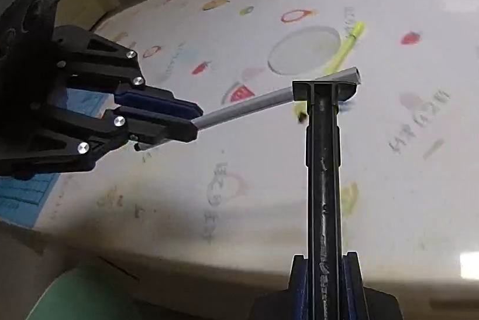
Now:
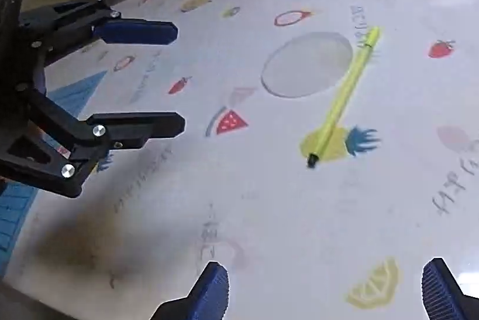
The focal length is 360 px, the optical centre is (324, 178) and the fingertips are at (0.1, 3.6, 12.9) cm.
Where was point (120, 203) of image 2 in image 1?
[148, 156]
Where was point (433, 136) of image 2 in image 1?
[394, 100]
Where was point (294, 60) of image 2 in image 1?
[294, 48]
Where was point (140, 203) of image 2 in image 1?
[164, 154]
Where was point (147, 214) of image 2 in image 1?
[170, 161]
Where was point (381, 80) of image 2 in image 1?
[360, 61]
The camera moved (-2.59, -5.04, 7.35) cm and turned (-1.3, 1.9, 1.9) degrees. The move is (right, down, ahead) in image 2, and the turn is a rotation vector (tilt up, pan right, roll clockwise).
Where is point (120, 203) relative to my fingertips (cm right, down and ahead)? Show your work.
In image 1: (148, 156)
Lens distortion: too large to triangulate
Estimated depth: about 29.8 cm
Right of the camera: about -19.1 cm
Down from the camera: about 2.4 cm
Offset = (right, down, depth) - fingertips = (-19.1, 2.4, 29.8) - (0.1, 3.6, 12.9) = (-19.2, -1.2, 16.9) cm
Between the fingers? no
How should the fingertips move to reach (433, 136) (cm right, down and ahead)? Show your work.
In image 1: (394, 100)
Lens distortion: small
With the camera's turn undone = (394, 100) rotated by (1.3, -1.9, -1.9) degrees = (379, 90)
Shift in x = 379 - 433 = -54 px
Pixels from centre = 379 - 324 = 55 px
Depth = (focal length * move right - pixels from centre * move ahead) / shift = (360 * (-2.59) - 55 * 7.35) / (-54) = (-932.4 - 404.25) / (-54) = -1336.65 / (-54) = 24.8 cm
Right of the camera: about 7.8 cm
Down from the camera: about -2.9 cm
Offset = (right, down, depth) - fingertips = (7.8, -2.9, 24.8) - (0.1, 3.6, 12.9) = (7.7, -6.5, 11.9) cm
Between the fingers? no
